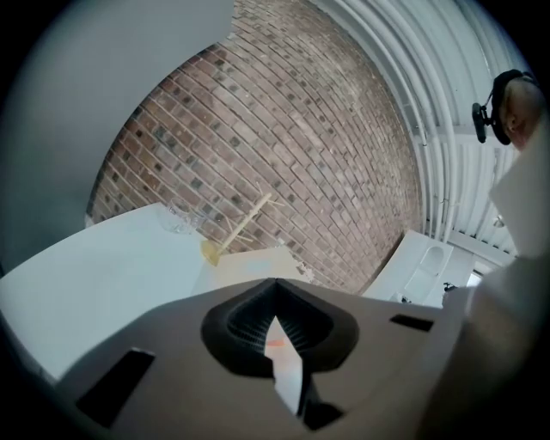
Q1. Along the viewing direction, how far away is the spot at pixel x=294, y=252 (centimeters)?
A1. 72.7 cm.

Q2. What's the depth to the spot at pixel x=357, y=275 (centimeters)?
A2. 103.3 cm.

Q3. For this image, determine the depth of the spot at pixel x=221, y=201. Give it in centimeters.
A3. 54.0 cm.

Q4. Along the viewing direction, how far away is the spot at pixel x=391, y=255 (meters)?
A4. 1.193 m.

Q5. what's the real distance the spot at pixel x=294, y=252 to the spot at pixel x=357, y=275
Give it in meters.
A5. 0.803 m.

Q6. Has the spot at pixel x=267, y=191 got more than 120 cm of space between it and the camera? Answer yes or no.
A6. No.

